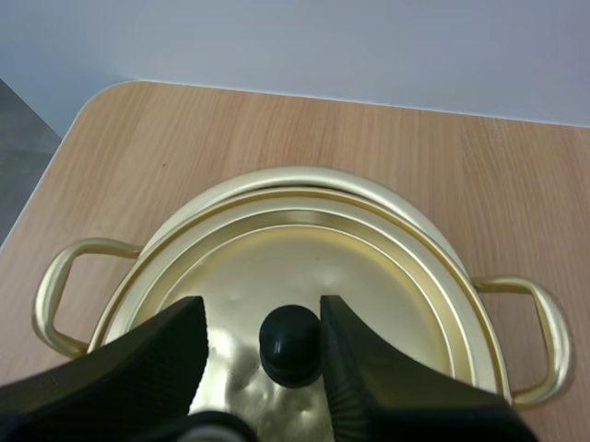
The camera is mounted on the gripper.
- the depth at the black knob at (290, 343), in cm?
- 11.9 centimetres
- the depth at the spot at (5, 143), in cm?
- 109.0 centimetres
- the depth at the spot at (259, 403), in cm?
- 13.2 centimetres
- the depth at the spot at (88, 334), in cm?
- 22.4 centimetres
